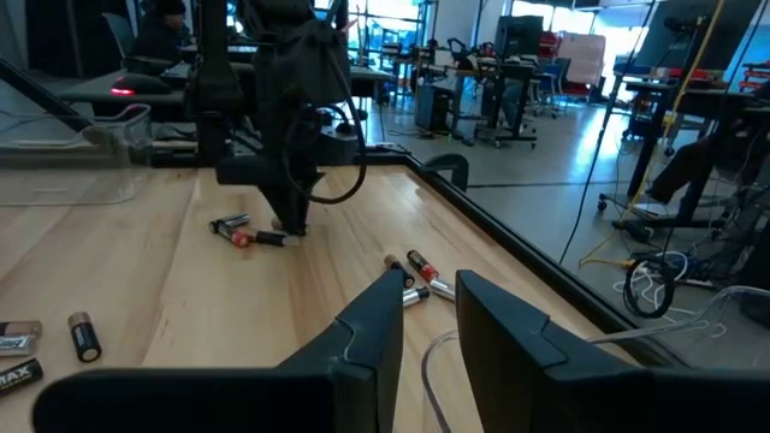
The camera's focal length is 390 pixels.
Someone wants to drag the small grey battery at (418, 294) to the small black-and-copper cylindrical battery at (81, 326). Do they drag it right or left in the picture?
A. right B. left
B
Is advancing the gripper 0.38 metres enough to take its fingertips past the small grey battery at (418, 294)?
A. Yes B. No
A
